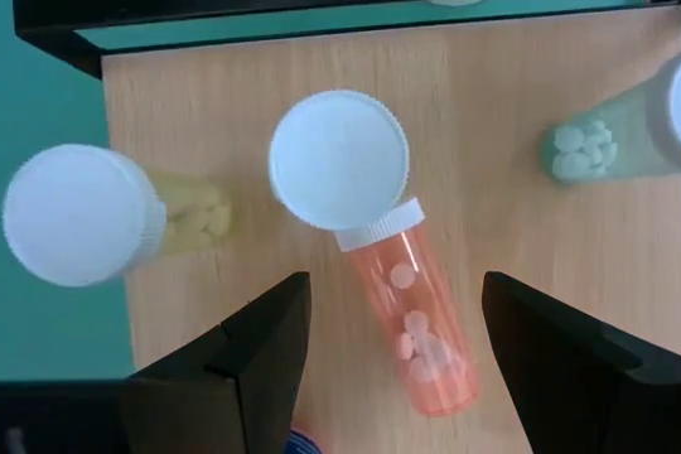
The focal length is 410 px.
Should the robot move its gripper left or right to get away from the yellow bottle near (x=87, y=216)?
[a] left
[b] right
b
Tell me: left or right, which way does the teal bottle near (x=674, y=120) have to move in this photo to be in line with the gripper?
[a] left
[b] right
a
